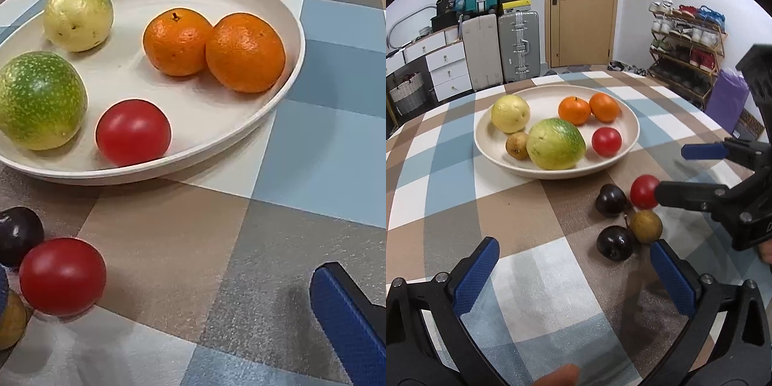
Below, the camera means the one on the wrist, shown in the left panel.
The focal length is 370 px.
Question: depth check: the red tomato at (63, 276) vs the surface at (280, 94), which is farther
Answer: The surface at (280, 94), by depth.

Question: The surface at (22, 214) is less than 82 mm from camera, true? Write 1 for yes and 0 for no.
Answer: 0

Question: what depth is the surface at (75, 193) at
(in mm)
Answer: 168 mm, roughly.

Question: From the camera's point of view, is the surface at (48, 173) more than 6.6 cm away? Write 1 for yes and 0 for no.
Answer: 1

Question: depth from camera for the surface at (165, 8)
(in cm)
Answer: That's 25.0 cm.

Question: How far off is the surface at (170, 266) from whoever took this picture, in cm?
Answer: About 14.0 cm from the camera.

